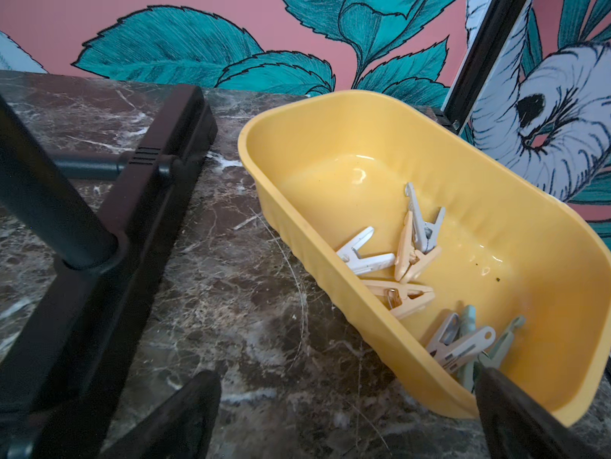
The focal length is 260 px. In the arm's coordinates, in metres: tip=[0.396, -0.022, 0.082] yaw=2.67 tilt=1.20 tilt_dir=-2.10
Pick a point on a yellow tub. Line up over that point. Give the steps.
Yellow tub: pixel (337, 119)
Going straight down, the gripper lands at: (326, 417)
Offset right in the image ≈ -0.008 m (as if seen from straight overhead; perspective puts the point's pixel right of the landing spot)
Offset up in the image ≈ 0.215 m
Image right, in the arm's axes = (cos(yaw), sin(yaw)) = (cos(2.67), sin(2.67)) = (-0.891, 0.454)
Image up, in the arm's axes = (-sin(yaw), cos(yaw)) = (-0.454, -0.891)
Move = offset right * image right + offset up * image up = -0.008 * (-0.891, 0.454) + 0.215 * (-0.454, -0.891) = (-0.090, -0.195) m
Target = tip + move = (0.396, -0.022) + (-0.090, -0.195) = (0.306, -0.217) m
Distance to move = sqrt((-0.090)^2 + (-0.195)^2) = 0.215 m
Lined up to begin with (within 0.02 m)? 0.215 >= 0.02, so no
